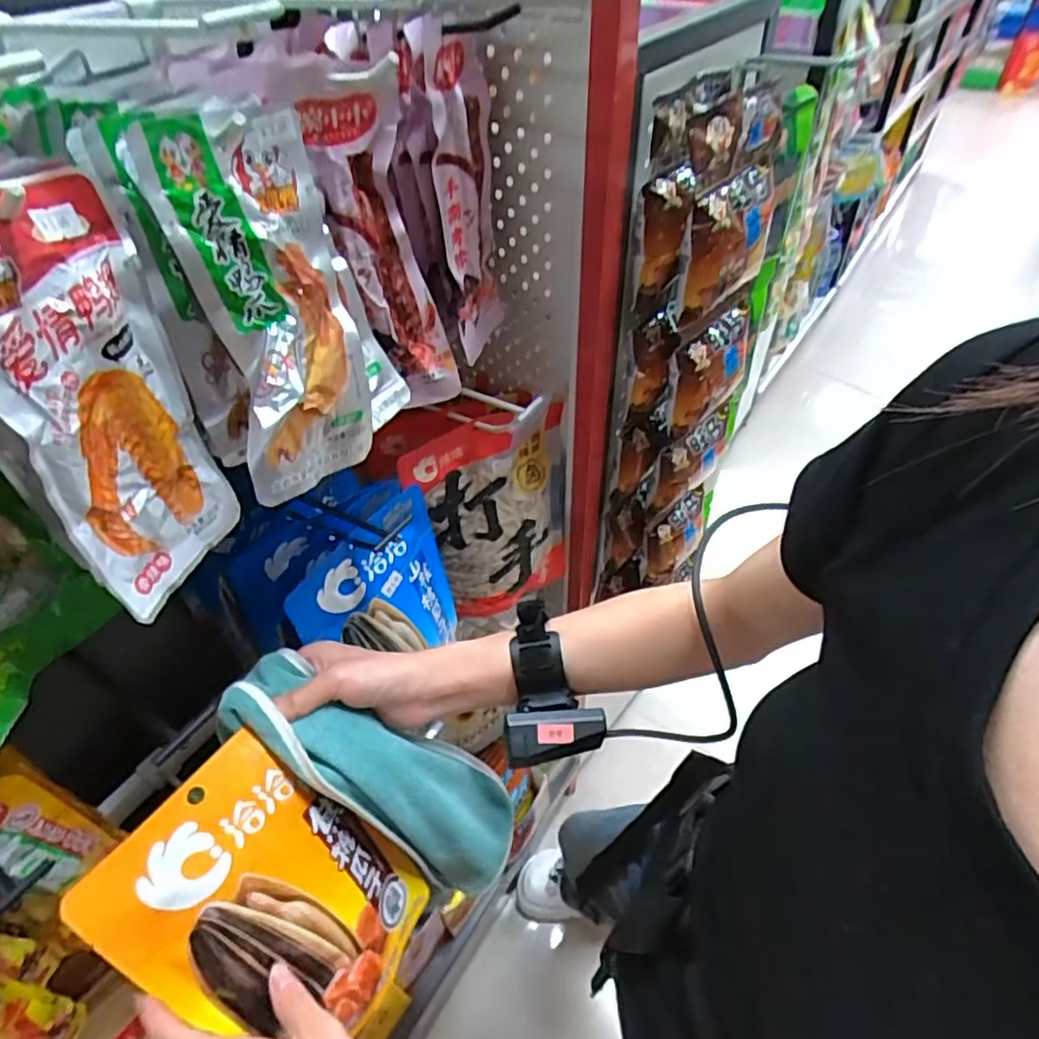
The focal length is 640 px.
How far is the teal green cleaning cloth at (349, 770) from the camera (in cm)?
45.6
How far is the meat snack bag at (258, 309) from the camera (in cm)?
34.0
